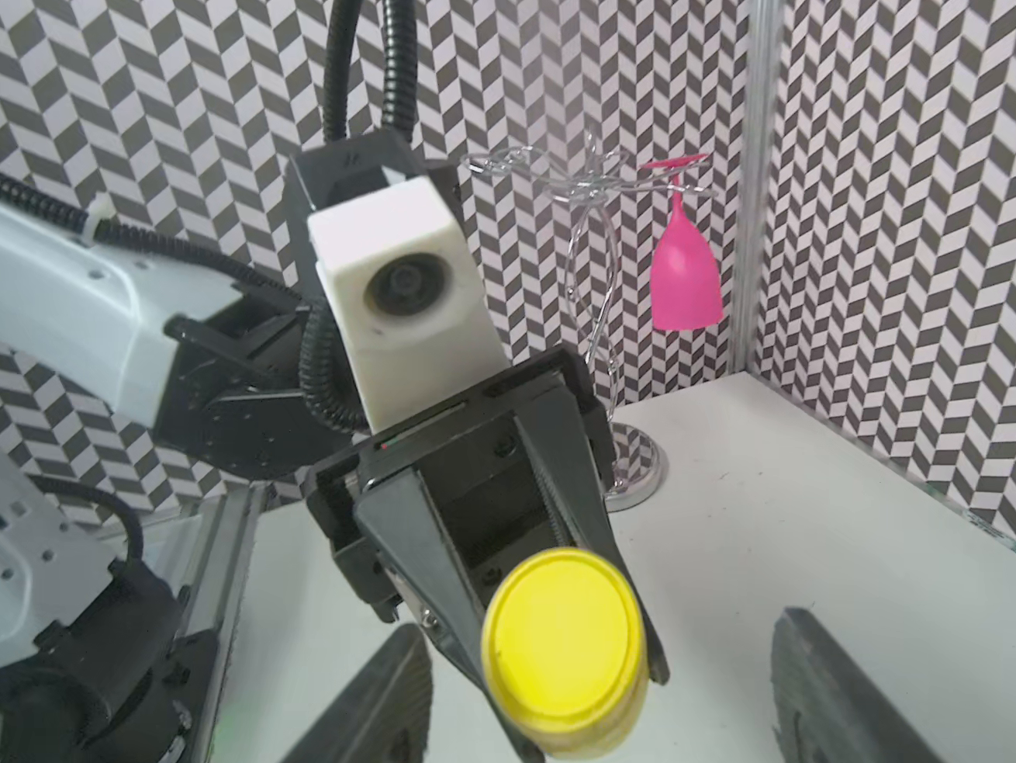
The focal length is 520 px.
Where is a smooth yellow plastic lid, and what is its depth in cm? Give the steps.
Position in the image: (560, 652)
Endpoints: (481, 647), (642, 636)
Apparent span = sqrt((642 - 481)**2 + (647 - 636)**2) = 161 px
Real span ~ 3.3 cm
Depth = focal length * real span / apparent span = 520 * 3.3 / 161 = 10.7 cm
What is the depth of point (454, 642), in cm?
13.6
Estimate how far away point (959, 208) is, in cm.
50.4
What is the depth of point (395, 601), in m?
0.189
